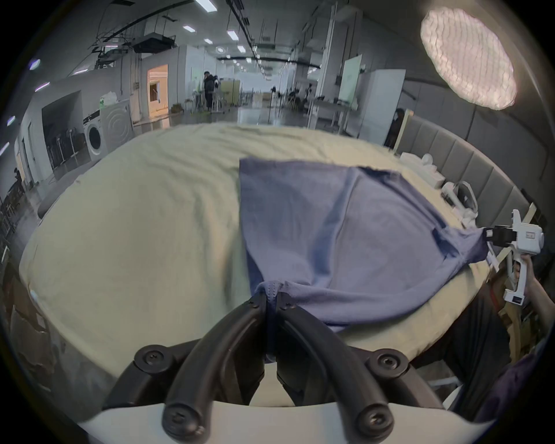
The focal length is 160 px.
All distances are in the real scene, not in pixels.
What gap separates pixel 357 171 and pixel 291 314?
0.516 metres

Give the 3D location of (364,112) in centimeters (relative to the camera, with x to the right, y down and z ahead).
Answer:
(190.7, -244.9, 276.7)

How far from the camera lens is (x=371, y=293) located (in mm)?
186

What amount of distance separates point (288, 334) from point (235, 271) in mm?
139

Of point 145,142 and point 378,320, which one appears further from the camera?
point 145,142

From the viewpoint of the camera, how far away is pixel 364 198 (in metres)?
0.366

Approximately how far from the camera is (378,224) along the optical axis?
300 millimetres

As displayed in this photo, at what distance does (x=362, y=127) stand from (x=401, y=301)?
12.747ft

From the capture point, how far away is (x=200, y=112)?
4.298m

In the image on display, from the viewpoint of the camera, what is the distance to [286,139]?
0.640 metres

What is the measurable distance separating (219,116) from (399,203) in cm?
480.1

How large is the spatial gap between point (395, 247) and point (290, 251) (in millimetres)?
210

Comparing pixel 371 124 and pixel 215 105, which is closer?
pixel 371 124

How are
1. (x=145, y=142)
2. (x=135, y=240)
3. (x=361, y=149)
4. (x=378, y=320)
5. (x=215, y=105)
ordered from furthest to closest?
1. (x=215, y=105)
2. (x=361, y=149)
3. (x=145, y=142)
4. (x=135, y=240)
5. (x=378, y=320)

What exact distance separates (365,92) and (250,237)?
4227 mm

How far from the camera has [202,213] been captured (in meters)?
0.262

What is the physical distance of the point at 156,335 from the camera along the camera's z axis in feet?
0.395

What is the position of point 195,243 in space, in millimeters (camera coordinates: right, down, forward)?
(-119, 31, 218)

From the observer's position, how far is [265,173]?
0.367m

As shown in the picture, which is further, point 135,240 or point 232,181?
point 232,181

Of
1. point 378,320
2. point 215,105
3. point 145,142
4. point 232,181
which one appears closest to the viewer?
point 378,320

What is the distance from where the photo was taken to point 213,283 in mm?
182

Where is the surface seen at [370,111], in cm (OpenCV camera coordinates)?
(191.3, -229.9, 251.5)
